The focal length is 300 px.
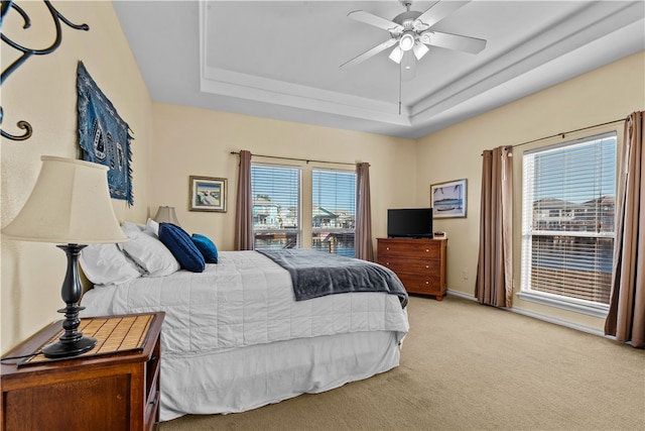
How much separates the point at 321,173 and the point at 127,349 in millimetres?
4103

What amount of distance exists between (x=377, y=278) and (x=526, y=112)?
314cm

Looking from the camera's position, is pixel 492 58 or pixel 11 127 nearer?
pixel 11 127

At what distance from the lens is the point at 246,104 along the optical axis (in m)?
3.95

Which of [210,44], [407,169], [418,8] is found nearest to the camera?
[418,8]

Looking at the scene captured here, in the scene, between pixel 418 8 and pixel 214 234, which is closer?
pixel 418 8

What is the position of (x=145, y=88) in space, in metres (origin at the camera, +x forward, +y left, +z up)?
(3.49, 2.09, 1.50)

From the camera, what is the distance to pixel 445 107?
4105 mm

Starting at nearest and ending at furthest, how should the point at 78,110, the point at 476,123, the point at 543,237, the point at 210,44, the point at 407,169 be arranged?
1. the point at 78,110
2. the point at 210,44
3. the point at 543,237
4. the point at 476,123
5. the point at 407,169

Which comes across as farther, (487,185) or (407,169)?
(407,169)

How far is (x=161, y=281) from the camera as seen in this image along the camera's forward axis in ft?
5.73

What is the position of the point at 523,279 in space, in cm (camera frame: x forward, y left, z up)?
(377, -256, -81)

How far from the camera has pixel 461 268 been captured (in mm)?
4629

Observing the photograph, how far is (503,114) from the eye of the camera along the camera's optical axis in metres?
3.99

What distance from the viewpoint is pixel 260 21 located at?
2.71 meters

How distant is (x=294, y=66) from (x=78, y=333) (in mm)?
3330

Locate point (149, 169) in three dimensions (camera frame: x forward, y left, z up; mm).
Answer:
(3828, 2237, 600)

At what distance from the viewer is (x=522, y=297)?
3.72 meters

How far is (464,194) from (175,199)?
423cm

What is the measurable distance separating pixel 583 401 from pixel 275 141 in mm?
4253

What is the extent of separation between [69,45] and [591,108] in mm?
4414

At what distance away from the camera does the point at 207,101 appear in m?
3.88

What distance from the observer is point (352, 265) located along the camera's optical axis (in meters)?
2.29
